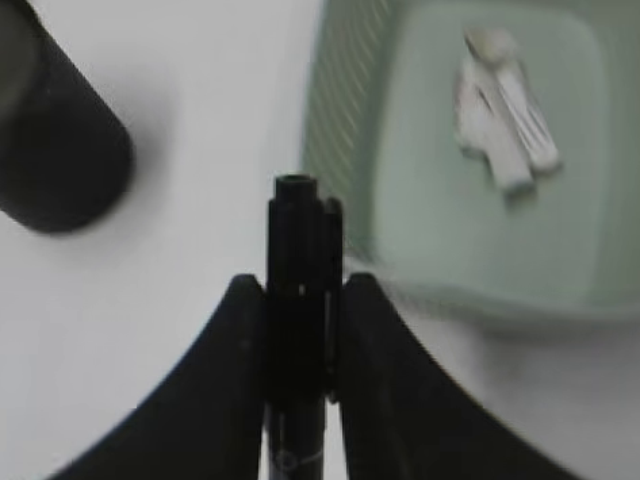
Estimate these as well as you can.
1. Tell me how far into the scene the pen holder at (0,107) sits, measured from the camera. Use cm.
28.2 cm.
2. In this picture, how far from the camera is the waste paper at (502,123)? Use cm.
30.9 cm.
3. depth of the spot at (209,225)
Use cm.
33.7 cm.
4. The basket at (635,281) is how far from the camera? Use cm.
27.8 cm.
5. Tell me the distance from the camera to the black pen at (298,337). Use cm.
11.4 cm.
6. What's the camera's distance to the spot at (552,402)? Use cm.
29.8 cm.
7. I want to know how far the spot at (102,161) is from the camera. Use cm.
33.1 cm.
